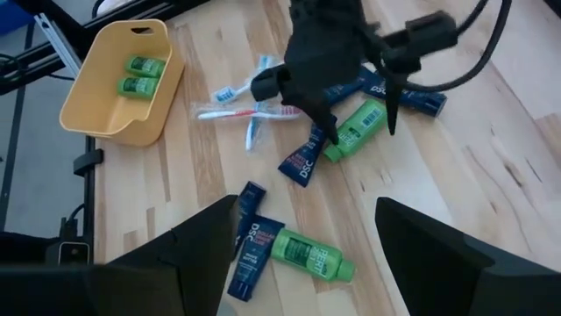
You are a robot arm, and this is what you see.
Compared with the fingertips, the green bottle located at (308, 254) sits off to the side by 2.1 cm right.
Projected onto the approach axis, the distance from the fingertips to the green bottle located at (308, 254) comes to 17.0 cm.
